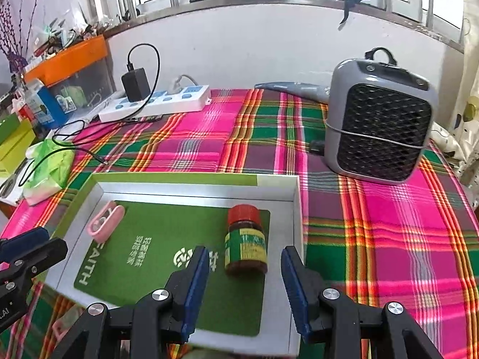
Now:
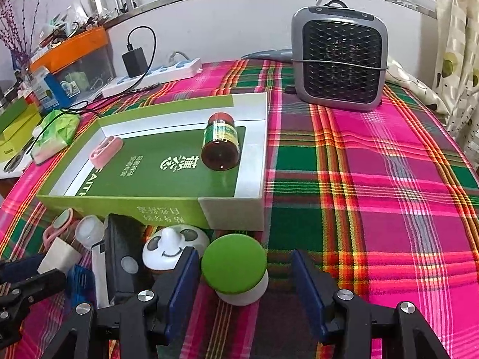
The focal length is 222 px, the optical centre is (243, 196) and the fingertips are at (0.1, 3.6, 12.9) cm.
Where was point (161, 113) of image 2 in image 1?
[169, 181]
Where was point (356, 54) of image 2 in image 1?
[402, 130]
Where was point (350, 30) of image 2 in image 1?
[403, 102]
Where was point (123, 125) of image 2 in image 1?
[124, 185]
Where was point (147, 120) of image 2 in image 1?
[152, 185]
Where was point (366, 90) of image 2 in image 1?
[403, 169]
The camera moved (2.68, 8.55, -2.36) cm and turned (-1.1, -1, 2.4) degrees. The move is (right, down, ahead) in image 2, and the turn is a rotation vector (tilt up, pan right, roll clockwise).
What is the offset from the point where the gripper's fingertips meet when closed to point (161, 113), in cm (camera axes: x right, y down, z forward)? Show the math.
Same point in image 1: (169, 181)
Lens distortion: too large to triangulate
Estimated depth ≈ 24.4 cm
Right of the camera ≈ -10.0 cm
Down from the camera ≈ -10.2 cm
From the fingertips = (right, down, depth) − fingertips = (-10.0, -10.2, 24.4) − (0.1, 3.6, 12.9) = (-10.1, -13.8, 11.5) cm
Would the fingertips close on that exact spot? no
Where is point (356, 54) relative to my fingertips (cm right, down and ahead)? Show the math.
Same point in image 1: (402, 130)
Lens distortion: too large to triangulate
Estimated depth ≈ 18.5 cm
Right of the camera ≈ 12.6 cm
Down from the camera ≈ -15.9 cm
From the fingertips = (right, down, depth) − fingertips = (12.6, -15.9, 18.5) − (0.1, 3.6, 12.9) = (12.5, -19.5, 5.6) cm
Would the fingertips close on that exact spot? no
